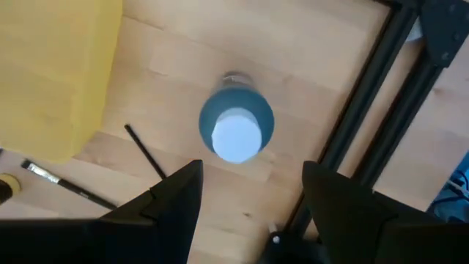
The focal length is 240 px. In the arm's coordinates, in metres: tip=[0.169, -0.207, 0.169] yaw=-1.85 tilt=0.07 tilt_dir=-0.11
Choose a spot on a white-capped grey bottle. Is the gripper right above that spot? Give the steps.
White-capped grey bottle: at (236, 132)
Spot straight below the gripper: (253, 152)
Error right in the image ≈ -0.010 m
Error up in the image ≈ 0.012 m
Image right, in the arm's axes = (cos(yaw), sin(yaw)) = (cos(-1.85), sin(-1.85)) = (-0.276, -0.961)
Image up, in the arm's axes = (-sin(yaw), cos(yaw)) = (0.961, -0.276)
Move = error right × image right + error up × image up = -0.010 × (-0.276, -0.961) + 0.012 × (0.961, -0.276) = (0.014, 0.006) m
Goal = tip + move = (0.169, -0.207) + (0.014, 0.006) = (0.183, -0.201) m
Distance to move = √(0.014² + 0.006²) = 0.015 m
Lined up (within 0.02 m)? 0.015 < 0.02, so yes
